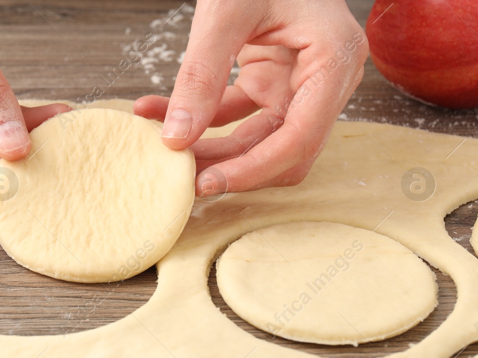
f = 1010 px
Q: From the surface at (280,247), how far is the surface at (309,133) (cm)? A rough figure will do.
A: 5
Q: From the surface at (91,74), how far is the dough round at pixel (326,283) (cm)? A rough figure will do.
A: 20
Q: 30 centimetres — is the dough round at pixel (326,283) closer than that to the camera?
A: no
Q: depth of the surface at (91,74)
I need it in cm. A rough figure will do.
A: 55
